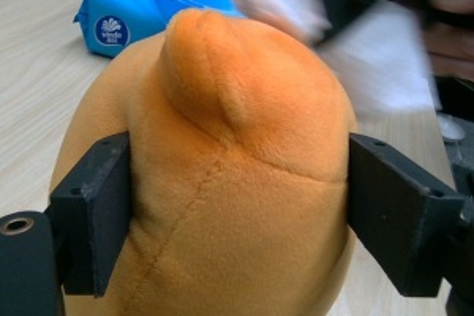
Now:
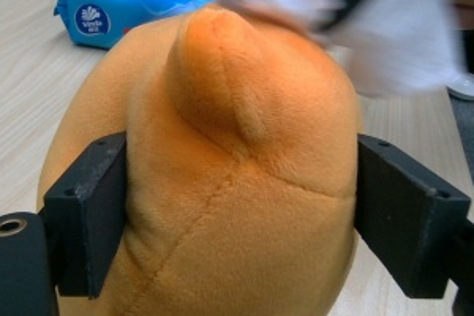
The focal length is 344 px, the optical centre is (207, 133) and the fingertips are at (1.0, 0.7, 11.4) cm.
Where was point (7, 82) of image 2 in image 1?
[22, 83]
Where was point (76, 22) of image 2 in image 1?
[95, 32]
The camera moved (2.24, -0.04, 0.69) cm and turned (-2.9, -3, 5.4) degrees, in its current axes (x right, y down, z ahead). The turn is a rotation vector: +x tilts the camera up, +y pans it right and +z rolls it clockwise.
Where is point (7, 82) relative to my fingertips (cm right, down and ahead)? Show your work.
Same point in image 1: (22, 83)
Lens distortion: small
Corrected for the turn = (22, 83) rotated by (2.9, 3, -5.4) degrees = (39, 83)
Shift in x = 39 - 7 = 32 px
Pixels from centre = 39 - 207 = -168 px
Depth = (focal length * move right - pixels from centre * move ahead) / shift = (344 * 2.24 - (-168) * 0.69) / 32 = (770.56 - (-115.92)) / 32 = 886.48 / 32 = 27.7 cm
Right of the camera = (x - centre x) * depth / focal length = (7 - 207) * 27.7 / 344 = -16.1 cm
Down from the camera = (y - centre y) * depth / focal length = (82 - 133) * 27.7 / 344 = -4.1 cm
From the fingertips = (right, down, depth) - fingertips = (-16.1, -4.1, 27.7) - (1.0, 0.7, 11.4) = (-17.1, -4.8, 16.3) cm
Would closing now pinch that exact spot? no
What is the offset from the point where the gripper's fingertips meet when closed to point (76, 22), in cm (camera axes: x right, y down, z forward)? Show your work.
Same point in image 1: (95, 32)
Lens distortion: small
Corrected for the turn = (95, 32) rotated by (2.9, 3, -5.4) degrees = (103, 25)
Shift in x = 103 - 76 = 27 px
Pixels from centre = 103 - 207 = -104 px
Depth = (focal length * move right - pixels from centre * move ahead) / shift = (344 * 2.24 - (-104) * 0.69) / 27 = (770.56 - (-71.76)) / 27 = 842.32 / 27 = 31.2 cm
Right of the camera = (x - centre x) * depth / focal length = (76 - 207) * 31.2 / 344 = -11.9 cm
Down from the camera = (y - centre y) * depth / focal length = (22 - 133) * 31.2 / 344 = -10.1 cm
From the fingertips = (right, down, depth) - fingertips = (-11.9, -10.1, 31.2) - (1.0, 0.7, 11.4) = (-12.9, -10.8, 19.8) cm
Would closing now pinch that exact spot? no
